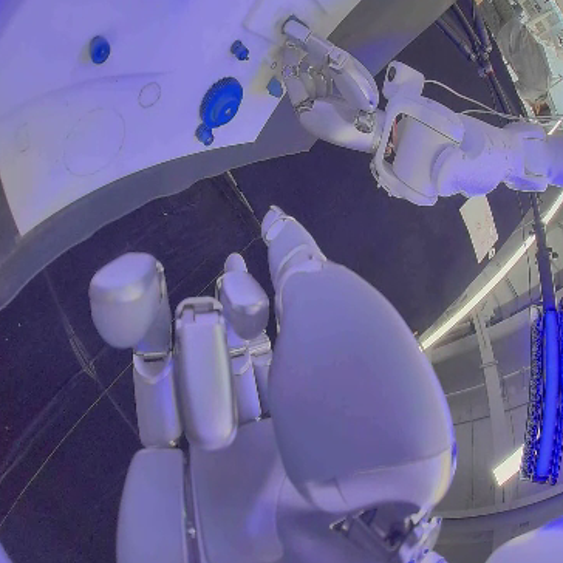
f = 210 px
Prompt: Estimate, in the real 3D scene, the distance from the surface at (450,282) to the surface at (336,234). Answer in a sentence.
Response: The distance from the surface at (450,282) to the surface at (336,234) is 0.706 m.

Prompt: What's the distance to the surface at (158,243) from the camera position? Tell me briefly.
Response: The depth of the surface at (158,243) is 0.708 m.

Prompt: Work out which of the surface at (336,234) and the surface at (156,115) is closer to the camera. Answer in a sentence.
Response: Of the surface at (156,115) and the surface at (336,234), the one nearer the lens is the surface at (156,115).

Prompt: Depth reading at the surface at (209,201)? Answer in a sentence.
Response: The image puts the surface at (209,201) at a depth of 0.830 m.

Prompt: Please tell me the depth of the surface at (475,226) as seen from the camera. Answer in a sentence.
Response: In this image, the depth of the surface at (475,226) is roughly 0.835 m.

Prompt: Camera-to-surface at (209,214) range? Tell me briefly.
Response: The depth of the surface at (209,214) is 0.829 m.

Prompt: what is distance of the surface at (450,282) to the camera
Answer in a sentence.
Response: From the lens, the surface at (450,282) is about 0.928 m away.

